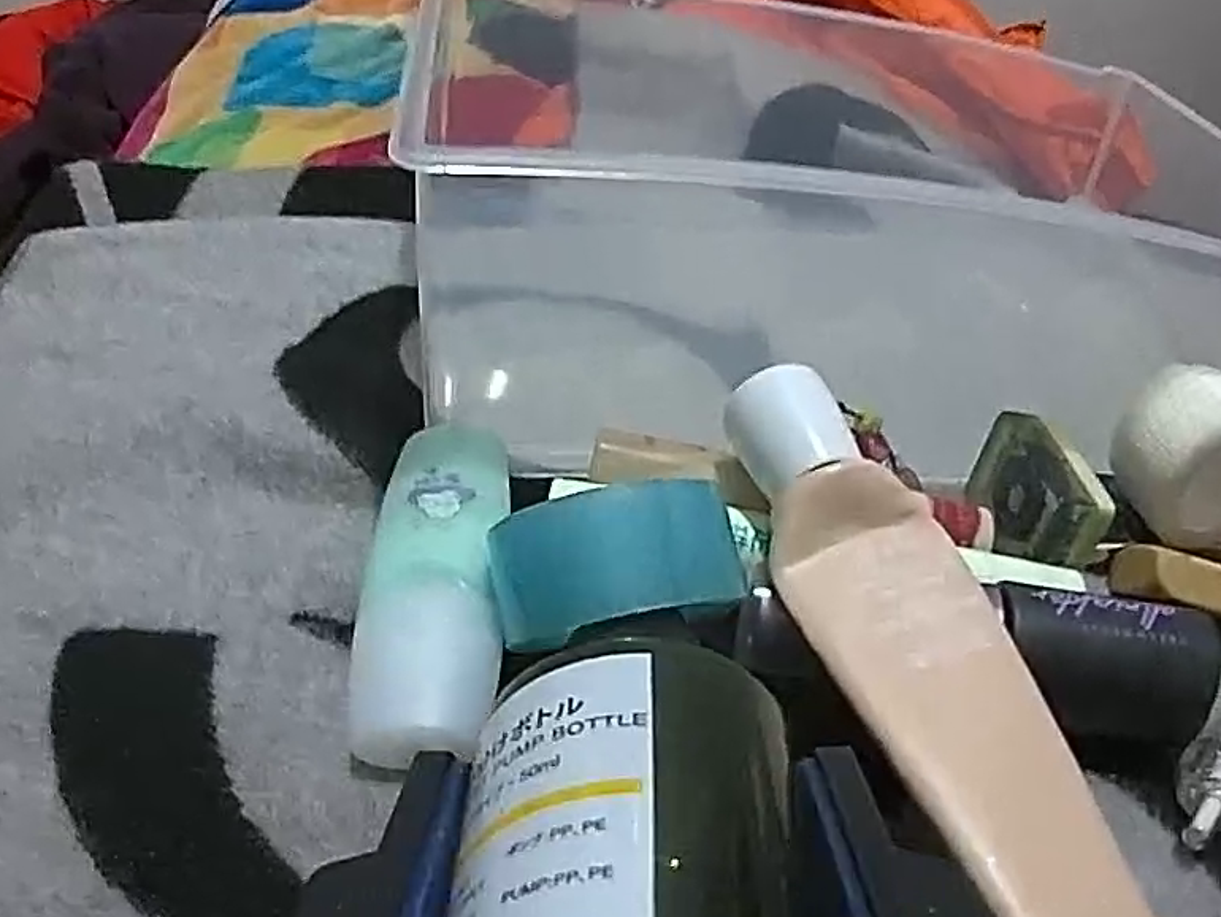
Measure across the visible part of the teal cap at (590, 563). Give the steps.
Actual size ≈ 4.0 cm
Edges: (493, 590), (735, 525)
Size in the image = √((735 − 493)² + (590 − 525)²) = 251 px
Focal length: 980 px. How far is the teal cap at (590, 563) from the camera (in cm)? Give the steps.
Depth = focal length × actual size / size in the image = 980 × 4.0 / 251 = 15.6 cm
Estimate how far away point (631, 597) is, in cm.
14.2
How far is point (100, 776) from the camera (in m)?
0.134
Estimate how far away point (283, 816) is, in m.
0.135
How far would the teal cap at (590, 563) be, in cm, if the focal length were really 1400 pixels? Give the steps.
Depth = focal length × actual size / size in the image = 1400 × 4.0 / 251 = 22.3 cm
